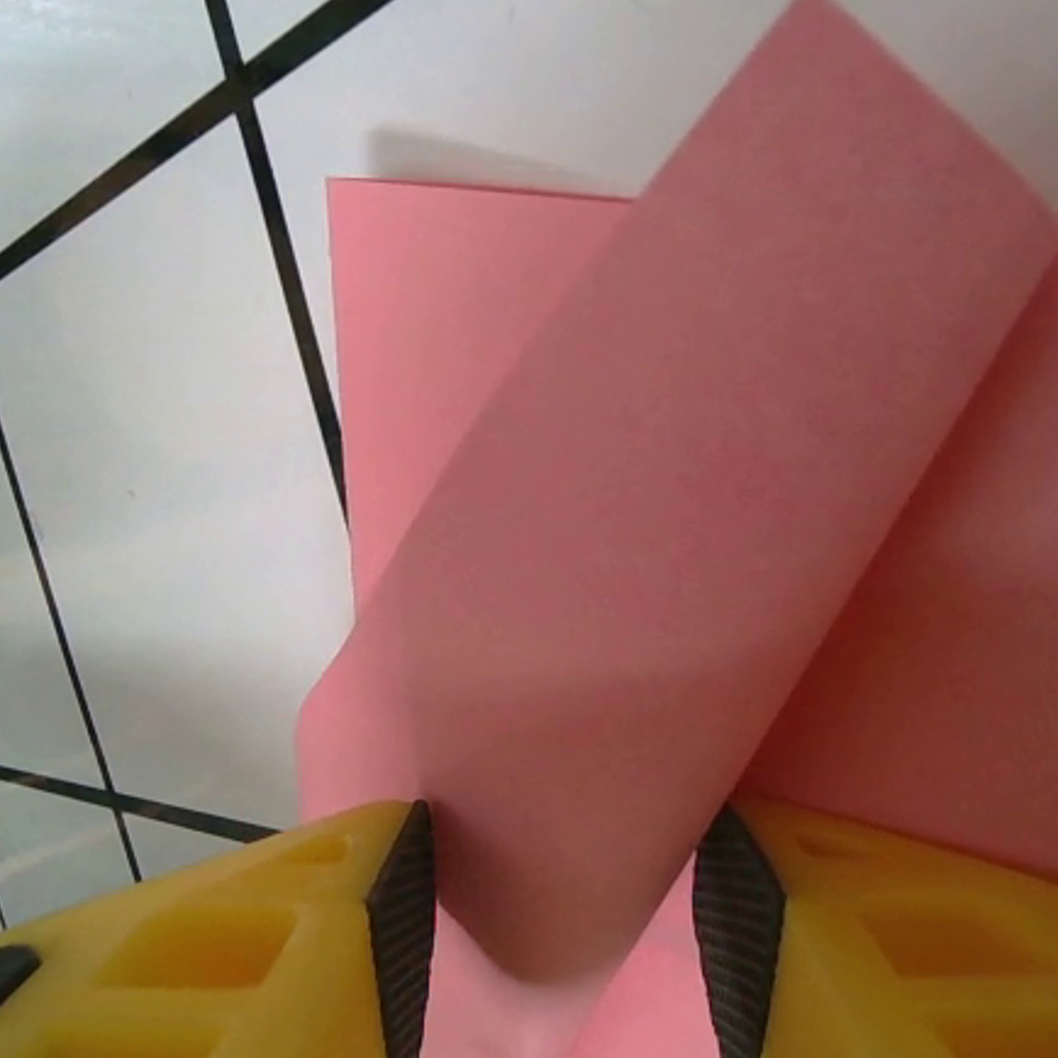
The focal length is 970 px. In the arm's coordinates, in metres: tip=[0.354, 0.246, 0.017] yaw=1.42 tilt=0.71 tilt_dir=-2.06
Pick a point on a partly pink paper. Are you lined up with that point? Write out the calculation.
Partly pink paper: pixel (635, 552)
Where the gripper would land if lowered vertically: (576, 846)
Offset right in the picture ≈ 0.009 m
Offset up in the picture ≈ 0.033 m
Picture right, in the arm's axes = (cos(yaw), sin(yaw)) = (cos(1.42), sin(1.42)) = (0.150, 0.989)
Picture up, in the arm's axes = (-sin(yaw), cos(yaw)) = (-0.989, 0.150)
Move = offset right × picture right + offset up × picture up = 0.009 × (0.150, 0.989) + 0.033 × (-0.989, 0.150) = (-0.031, 0.014) m
Target = tip + move = (0.354, 0.246) + (-0.031, 0.014) = (0.323, 0.260) m
Length of the move = √((-0.031)² + 0.014²) = 0.034 m
Lined up (within 0.02 m)? 0.034 ≥ 0.02, so no
